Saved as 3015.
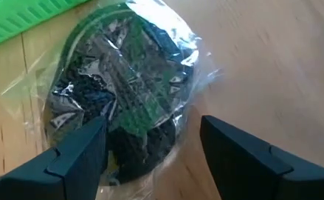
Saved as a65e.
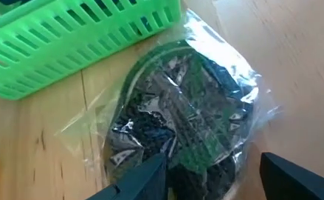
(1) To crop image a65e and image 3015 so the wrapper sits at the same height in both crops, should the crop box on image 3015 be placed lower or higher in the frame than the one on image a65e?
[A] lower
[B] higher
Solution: B
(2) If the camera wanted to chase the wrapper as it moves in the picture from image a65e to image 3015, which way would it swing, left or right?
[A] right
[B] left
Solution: B
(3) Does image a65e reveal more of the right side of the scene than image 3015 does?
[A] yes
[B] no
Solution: B
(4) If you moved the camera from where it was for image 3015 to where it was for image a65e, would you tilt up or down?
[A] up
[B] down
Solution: A
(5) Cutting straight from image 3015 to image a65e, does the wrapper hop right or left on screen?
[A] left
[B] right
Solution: B
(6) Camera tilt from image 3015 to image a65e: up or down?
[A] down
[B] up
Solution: B
